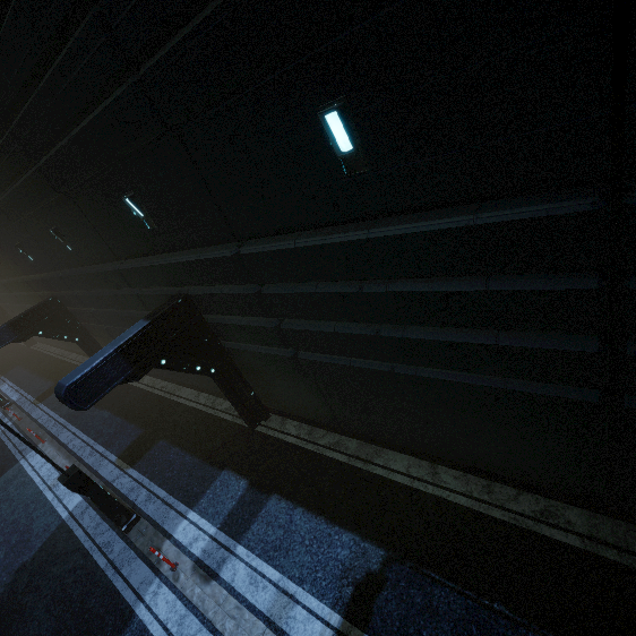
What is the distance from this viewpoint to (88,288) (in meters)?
14.1

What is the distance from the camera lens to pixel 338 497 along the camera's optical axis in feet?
28.4

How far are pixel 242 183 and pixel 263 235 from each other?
116 cm

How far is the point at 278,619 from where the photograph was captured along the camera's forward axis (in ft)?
23.3

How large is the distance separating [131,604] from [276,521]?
3811 mm

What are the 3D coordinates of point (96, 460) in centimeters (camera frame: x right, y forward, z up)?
(-840, 1396, -540)

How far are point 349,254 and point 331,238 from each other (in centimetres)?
39

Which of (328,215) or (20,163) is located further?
(20,163)

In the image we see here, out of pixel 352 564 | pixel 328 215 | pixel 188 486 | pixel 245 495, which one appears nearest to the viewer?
pixel 328 215

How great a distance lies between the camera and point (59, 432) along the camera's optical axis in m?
16.9

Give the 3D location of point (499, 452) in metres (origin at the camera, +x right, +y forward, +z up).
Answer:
(3.58, 7.04, -2.64)

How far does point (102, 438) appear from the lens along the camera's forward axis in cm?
1505

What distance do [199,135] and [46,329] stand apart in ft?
53.3

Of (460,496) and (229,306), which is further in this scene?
(229,306)

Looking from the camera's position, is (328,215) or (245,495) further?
(245,495)

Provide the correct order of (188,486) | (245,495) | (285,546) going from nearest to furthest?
1. (285,546)
2. (245,495)
3. (188,486)

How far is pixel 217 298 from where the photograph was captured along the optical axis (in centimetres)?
893

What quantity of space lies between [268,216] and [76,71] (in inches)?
167

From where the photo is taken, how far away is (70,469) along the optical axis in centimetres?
959

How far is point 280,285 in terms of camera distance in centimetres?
740

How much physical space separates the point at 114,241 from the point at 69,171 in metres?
2.15

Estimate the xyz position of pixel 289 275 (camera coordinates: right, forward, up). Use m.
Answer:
(-0.53, 6.83, 0.80)

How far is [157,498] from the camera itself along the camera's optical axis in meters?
11.0
